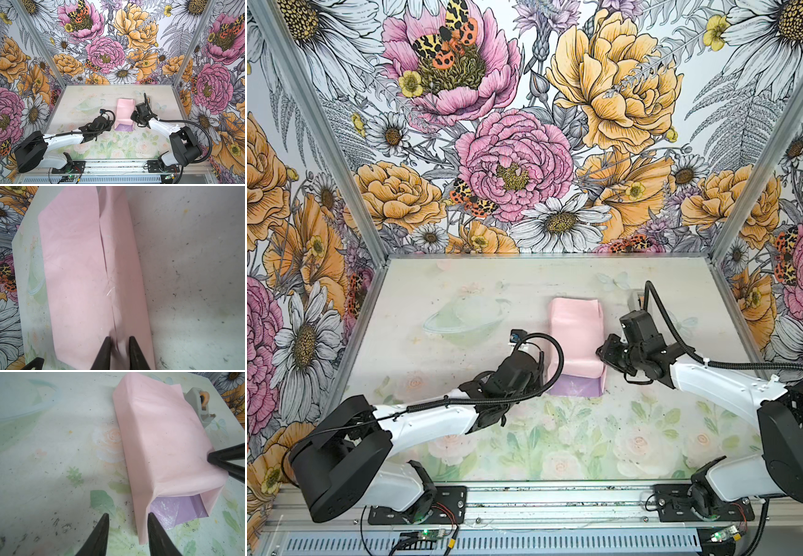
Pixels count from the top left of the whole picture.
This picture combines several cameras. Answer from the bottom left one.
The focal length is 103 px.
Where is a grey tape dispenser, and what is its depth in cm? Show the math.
Location: (195, 402)
Opposite edges: (191, 388), (212, 420)
Apparent size = √((212 - 191)² + (420 - 388)²) = 38 px
Real size ≈ 11.4 cm
Distance from the camera = focal length · real size / apparent size = 103 · 11.4 / 38 = 30.9 cm
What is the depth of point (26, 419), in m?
0.183
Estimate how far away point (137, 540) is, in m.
0.164
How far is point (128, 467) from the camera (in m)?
0.187
